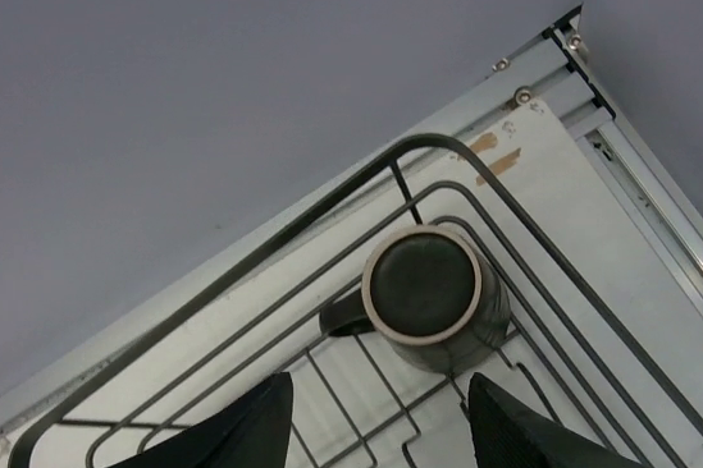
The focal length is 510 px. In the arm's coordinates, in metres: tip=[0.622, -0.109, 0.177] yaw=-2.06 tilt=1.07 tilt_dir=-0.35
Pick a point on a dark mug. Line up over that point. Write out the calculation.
Dark mug: pixel (429, 293)
Going straight down, the gripper lands at: (446, 383)
Error right in the image ≈ 0.007 m (as if seen from straight overhead; perspective puts the point's pixel left of the landing spot)
Error up in the image ≈ 0.033 m
Image right, in the arm's axes = (cos(yaw), sin(yaw)) = (cos(-2.06), sin(-2.06)) = (-0.470, -0.883)
Image up, in the arm's axes = (-sin(yaw), cos(yaw)) = (0.883, -0.470)
Move = error right · image right + error up · image up = 0.007 · (-0.470, -0.883) + 0.033 · (0.883, -0.470) = (0.026, -0.022) m
New position = tip + move = (0.622, -0.109) + (0.026, -0.022) = (0.648, -0.131) m
Distance to move = √(0.026² + (-0.022)²) = 0.034 m
Lined up before the move (within 0.02 m)? 0.034 ≥ 0.02, so no
